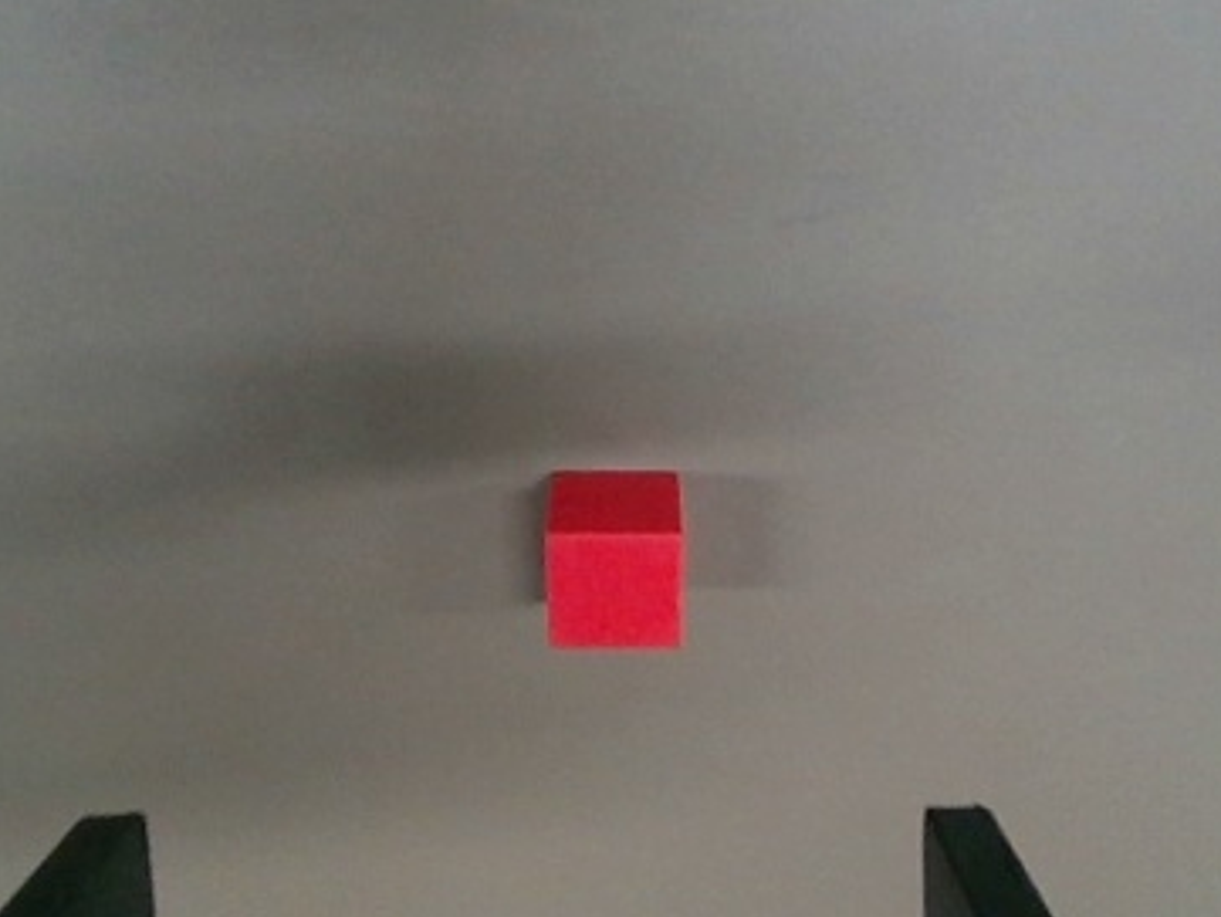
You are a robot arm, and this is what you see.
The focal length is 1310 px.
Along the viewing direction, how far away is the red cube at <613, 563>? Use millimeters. 334
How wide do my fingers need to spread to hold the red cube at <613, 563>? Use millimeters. 37
